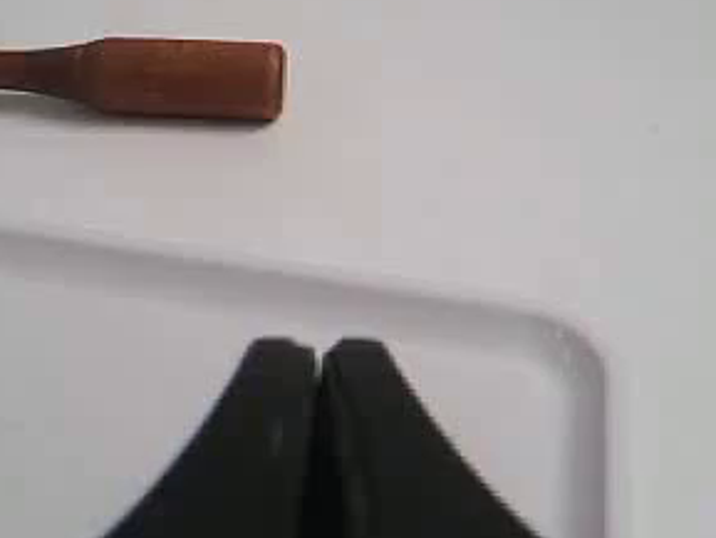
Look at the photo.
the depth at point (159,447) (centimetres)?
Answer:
35.4 cm
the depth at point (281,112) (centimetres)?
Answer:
49.4 cm
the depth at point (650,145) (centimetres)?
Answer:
49.8 cm
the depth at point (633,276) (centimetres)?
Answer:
43.1 cm
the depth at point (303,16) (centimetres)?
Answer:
56.4 cm
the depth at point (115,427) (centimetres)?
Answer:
35.8 cm
